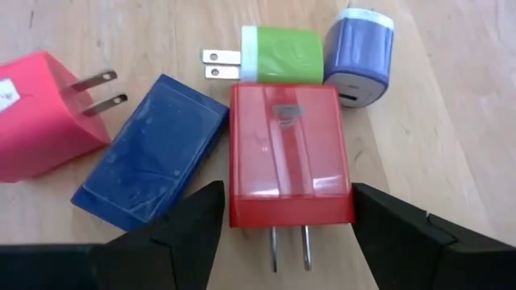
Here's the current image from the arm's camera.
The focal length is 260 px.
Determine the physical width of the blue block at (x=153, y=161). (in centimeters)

3.3 centimetres

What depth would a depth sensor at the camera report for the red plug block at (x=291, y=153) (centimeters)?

9.3 centimetres

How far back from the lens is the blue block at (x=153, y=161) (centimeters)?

9.7 centimetres

